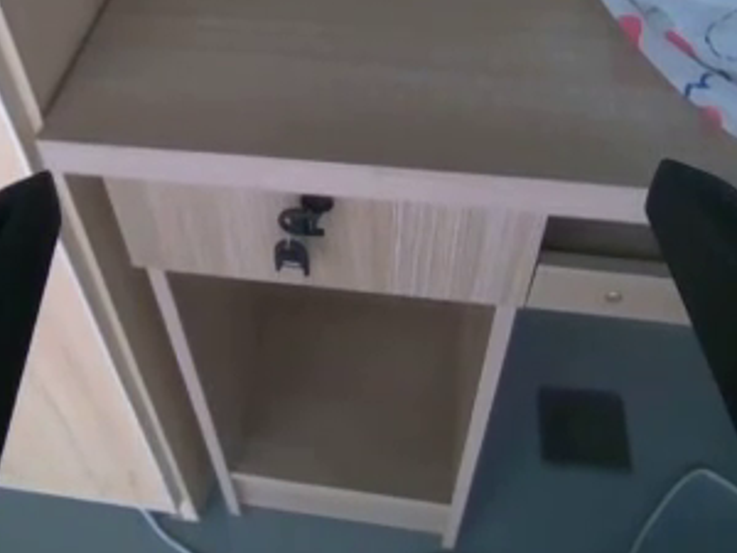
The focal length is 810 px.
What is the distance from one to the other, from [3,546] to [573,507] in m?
0.726

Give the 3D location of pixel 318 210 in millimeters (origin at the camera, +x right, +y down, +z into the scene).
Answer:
(-32, -41, 508)

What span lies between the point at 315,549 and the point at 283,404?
0.191m

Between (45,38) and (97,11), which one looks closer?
(45,38)

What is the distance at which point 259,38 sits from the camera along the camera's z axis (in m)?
0.541

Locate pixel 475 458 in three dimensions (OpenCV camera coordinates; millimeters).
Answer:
(103, 180, 829)

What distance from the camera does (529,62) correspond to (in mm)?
531

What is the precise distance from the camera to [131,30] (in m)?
0.544

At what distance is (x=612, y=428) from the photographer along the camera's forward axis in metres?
1.129

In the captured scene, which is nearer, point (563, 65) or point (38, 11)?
point (38, 11)

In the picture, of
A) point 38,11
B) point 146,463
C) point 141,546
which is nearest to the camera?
point 38,11

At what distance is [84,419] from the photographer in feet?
2.585

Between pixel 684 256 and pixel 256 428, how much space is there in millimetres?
897

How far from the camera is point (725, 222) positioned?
11.6cm

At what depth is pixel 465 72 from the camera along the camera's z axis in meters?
0.524

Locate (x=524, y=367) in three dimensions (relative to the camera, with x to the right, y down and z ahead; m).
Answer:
(0.214, 0.128, 1.171)

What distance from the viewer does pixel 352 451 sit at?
976 millimetres

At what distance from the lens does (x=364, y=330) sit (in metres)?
1.057

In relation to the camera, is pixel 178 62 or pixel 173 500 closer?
pixel 178 62

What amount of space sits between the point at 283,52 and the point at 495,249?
0.626 ft

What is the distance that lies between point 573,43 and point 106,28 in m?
0.318

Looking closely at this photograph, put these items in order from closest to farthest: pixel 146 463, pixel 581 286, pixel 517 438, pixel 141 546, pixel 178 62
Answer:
pixel 178 62 < pixel 581 286 < pixel 146 463 < pixel 141 546 < pixel 517 438

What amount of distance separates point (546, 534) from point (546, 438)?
12.3cm
